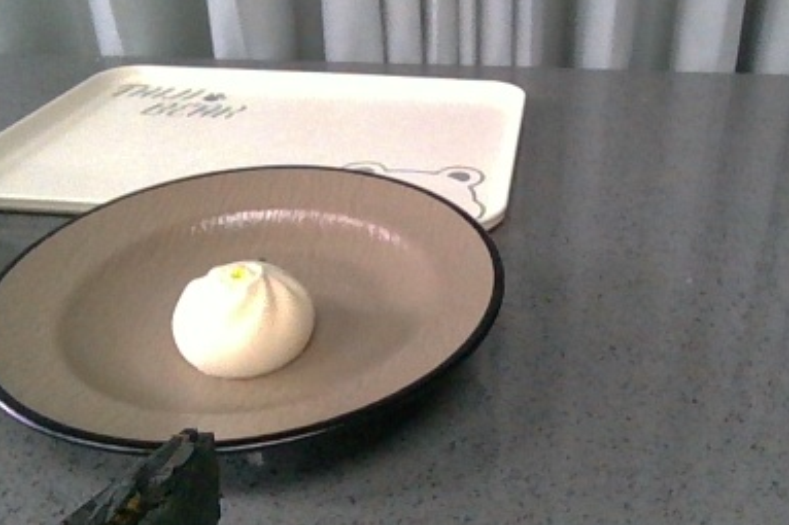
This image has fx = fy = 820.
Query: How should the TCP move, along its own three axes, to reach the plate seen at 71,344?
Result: 17.8 cm left, 13.1 cm down, 20.8 cm forward
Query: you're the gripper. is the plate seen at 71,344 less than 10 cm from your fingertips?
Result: No
